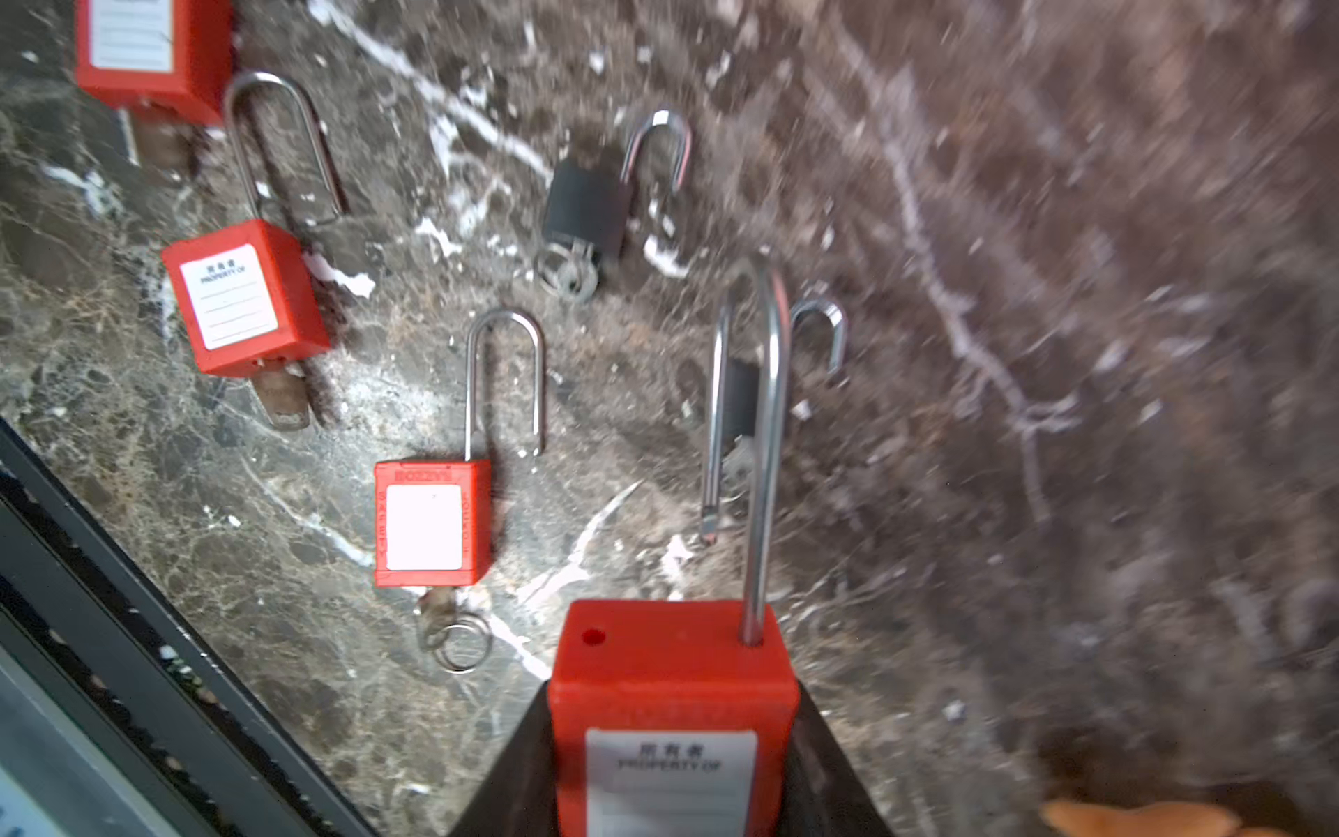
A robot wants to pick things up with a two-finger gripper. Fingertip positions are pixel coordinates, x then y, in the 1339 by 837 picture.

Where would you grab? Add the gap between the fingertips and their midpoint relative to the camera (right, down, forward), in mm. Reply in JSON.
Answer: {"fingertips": [[191, 360], [349, 290]], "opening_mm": 67, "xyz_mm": [-158, -40, 190]}

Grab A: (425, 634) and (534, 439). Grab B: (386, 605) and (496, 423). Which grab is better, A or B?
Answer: B

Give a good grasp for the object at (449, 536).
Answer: [[368, 518], [515, 518]]

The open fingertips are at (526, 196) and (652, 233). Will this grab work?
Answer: Yes

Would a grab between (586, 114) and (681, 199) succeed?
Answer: No

